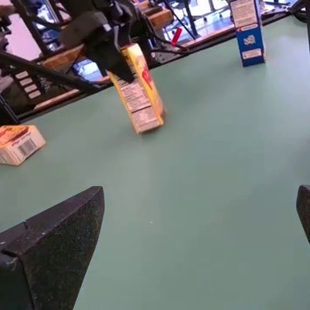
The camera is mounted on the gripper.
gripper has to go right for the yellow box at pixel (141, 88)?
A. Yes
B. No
B.
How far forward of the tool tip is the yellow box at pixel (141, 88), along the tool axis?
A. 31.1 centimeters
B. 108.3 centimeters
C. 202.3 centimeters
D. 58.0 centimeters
A.
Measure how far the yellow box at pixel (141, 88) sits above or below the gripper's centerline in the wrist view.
Up 0.3 centimeters.
